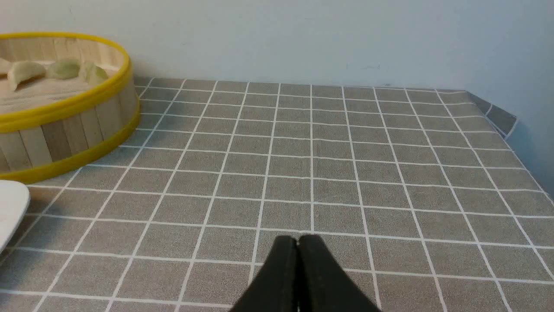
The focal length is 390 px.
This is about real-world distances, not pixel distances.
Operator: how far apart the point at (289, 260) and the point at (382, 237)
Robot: 26.2 cm
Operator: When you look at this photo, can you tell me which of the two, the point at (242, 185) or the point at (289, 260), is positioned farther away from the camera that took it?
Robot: the point at (242, 185)
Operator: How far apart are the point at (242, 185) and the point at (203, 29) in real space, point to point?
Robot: 28.7 cm
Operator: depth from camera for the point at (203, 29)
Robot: 56.8 cm
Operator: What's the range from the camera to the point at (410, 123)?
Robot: 51.5 cm
